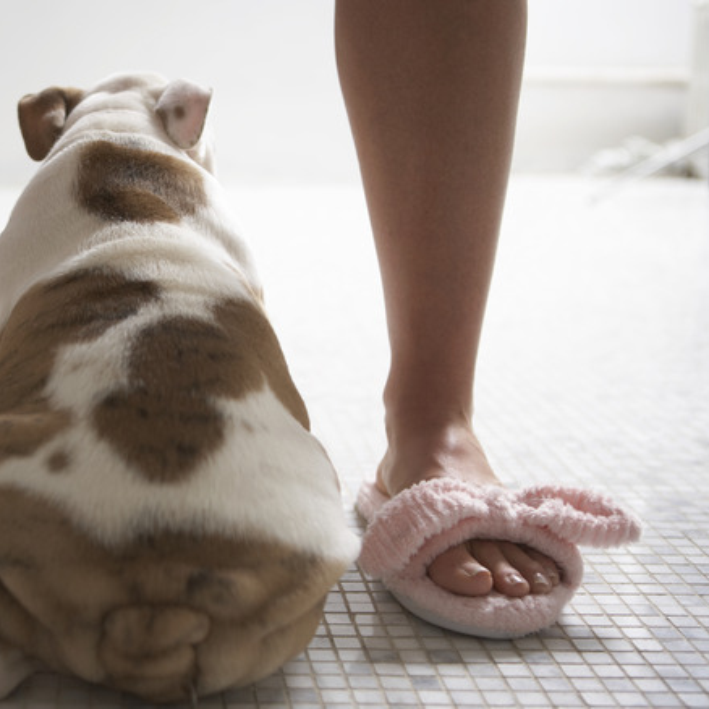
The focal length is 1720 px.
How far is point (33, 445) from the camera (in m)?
0.952
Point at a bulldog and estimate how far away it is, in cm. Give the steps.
Position in the image: (128, 429)
Edges: (123, 80), (143, 696)
Size in the image = √((143 − 123)² + (696 − 80)²) = 616 px
Actual size ≈ 34.2 cm
Depth = focal length × actual size ÷ size in the image = 1720 × 34.2 ÷ 616 = 95.5 cm
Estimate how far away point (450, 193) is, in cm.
115.3
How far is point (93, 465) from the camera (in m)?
0.930
